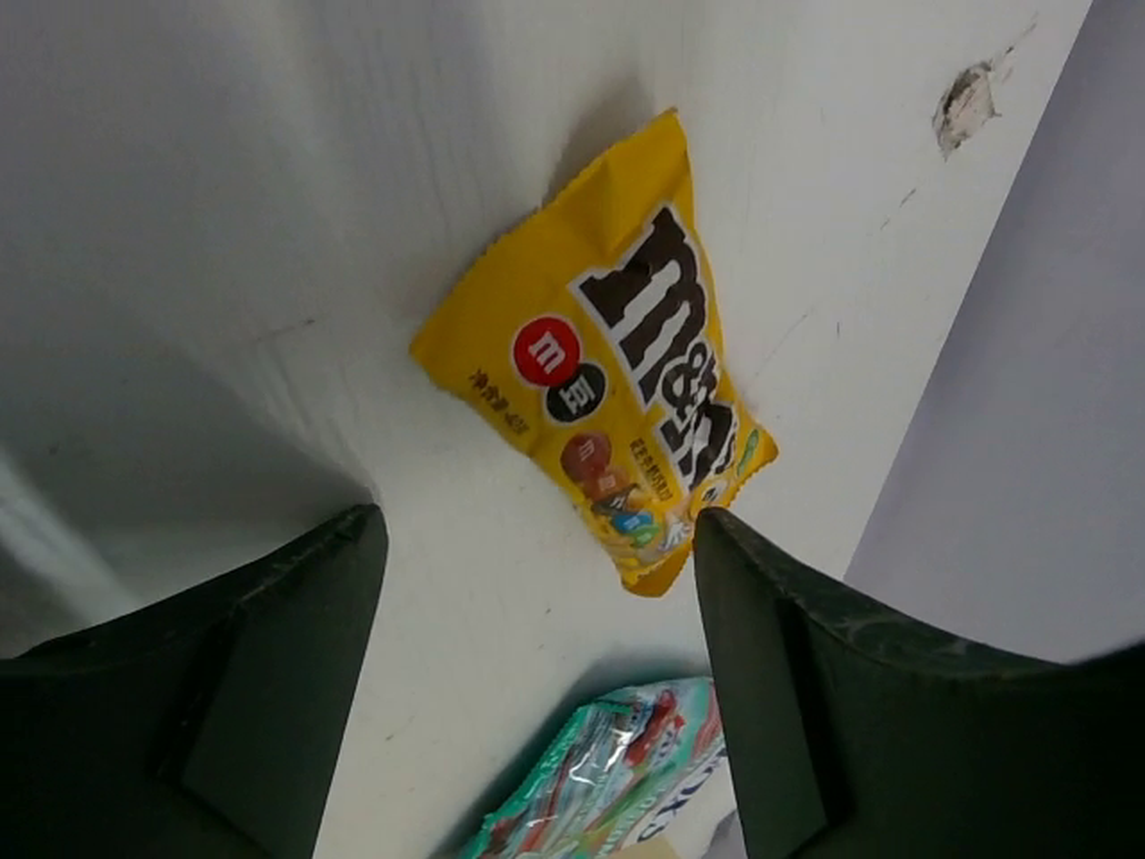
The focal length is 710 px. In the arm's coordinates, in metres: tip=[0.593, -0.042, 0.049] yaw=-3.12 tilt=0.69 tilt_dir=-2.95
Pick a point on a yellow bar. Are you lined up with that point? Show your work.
Yellow bar: at (600, 403)
Going straight down, the gripper lands at: (476, 458)
Offset right in the picture ≈ 0.017 m
Offset up in the picture ≈ 0.023 m
Picture right, in the arm's axes = (cos(yaw), sin(yaw)) = (cos(-3.12), sin(-3.12)) = (-1.000, -0.022)
Picture up, in the arm's axes = (-sin(yaw), cos(yaw)) = (0.022, -1.000)
Move = offset right * picture right + offset up * picture up = 0.017 * (-1.000, -0.022) + 0.023 * (0.022, -1.000) = (-0.016, -0.023) m
Goal = tip + move = (0.593, -0.042) + (-0.016, -0.023) = (0.577, -0.065) m
Distance to move = sqrt((-0.016)^2 + (-0.023)^2) = 0.028 m
Lined up (within 0.02 m)? 0.028 >= 0.02, so no
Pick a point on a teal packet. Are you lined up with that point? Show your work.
Teal packet: at (609, 772)
Going straight down, the gripper lands at: (476, 458)
Offset right in the picture ≈ 0.028 m
Offset up in the picture ≈ -0.185 m
Picture right, in the arm's axes = (cos(yaw), sin(yaw)) = (cos(-3.12), sin(-3.12)) = (-1.000, -0.022)
Picture up, in the arm's axes = (-sin(yaw), cos(yaw)) = (0.022, -1.000)
Move = offset right * picture right + offset up * picture up = 0.028 * (-1.000, -0.022) + (-0.185) * (0.022, -1.000) = (-0.032, 0.184) m
Goal = tip + move = (0.593, -0.042) + (-0.032, 0.184) = (0.561, 0.142) m
Distance to move = sqrt((-0.032)^2 + 0.184^2) = 0.187 m
Lined up (within 0.02 m)? 0.187 >= 0.02, so no
